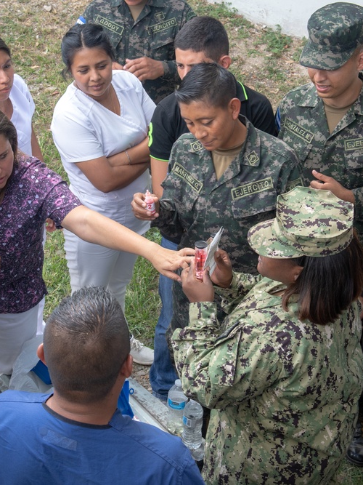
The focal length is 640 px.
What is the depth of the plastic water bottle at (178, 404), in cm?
412.5
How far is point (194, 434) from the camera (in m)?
3.95
